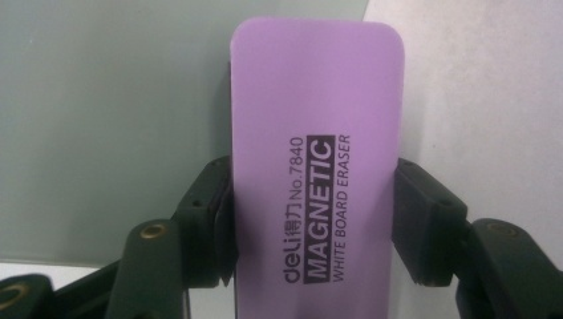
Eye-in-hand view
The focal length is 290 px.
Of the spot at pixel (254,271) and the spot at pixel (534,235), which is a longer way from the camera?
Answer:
the spot at pixel (534,235)
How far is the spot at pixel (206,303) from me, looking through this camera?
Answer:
13.0 centimetres
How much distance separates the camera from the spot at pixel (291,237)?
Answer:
7.6 centimetres
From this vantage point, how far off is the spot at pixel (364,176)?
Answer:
7.7 centimetres
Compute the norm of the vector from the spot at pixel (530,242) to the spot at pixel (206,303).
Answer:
12.1 centimetres
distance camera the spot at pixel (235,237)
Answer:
7.6 centimetres
